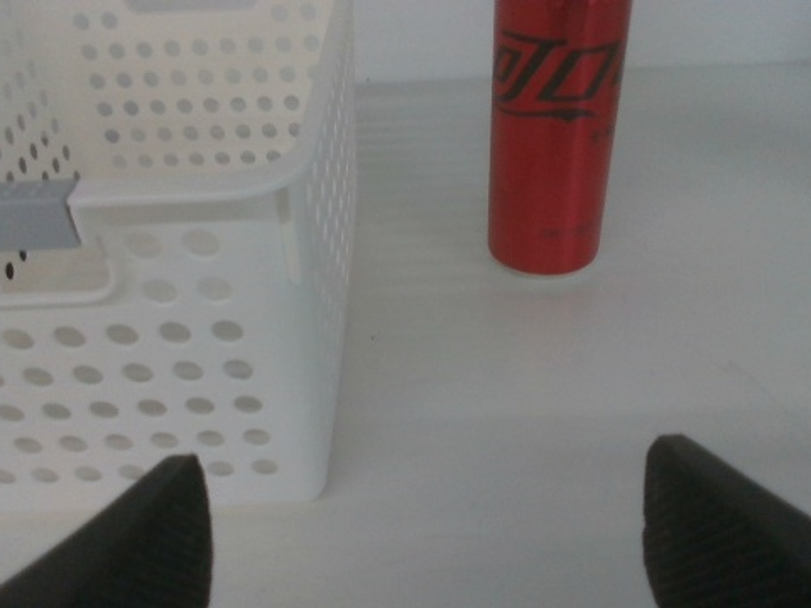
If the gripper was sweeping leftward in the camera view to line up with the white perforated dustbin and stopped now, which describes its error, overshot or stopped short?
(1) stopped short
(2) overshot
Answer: 1
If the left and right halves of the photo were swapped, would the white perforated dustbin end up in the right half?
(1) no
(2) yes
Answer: 2
